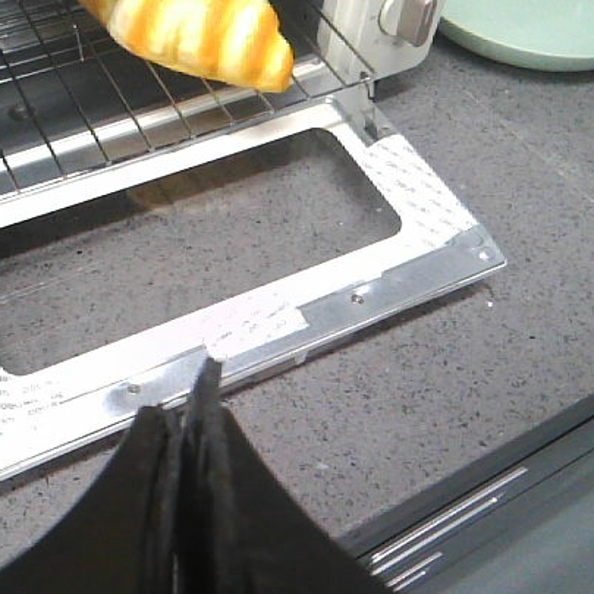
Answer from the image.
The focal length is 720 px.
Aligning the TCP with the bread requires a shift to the right.
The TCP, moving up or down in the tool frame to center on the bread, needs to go 3 in up.
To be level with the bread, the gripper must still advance 11 in.
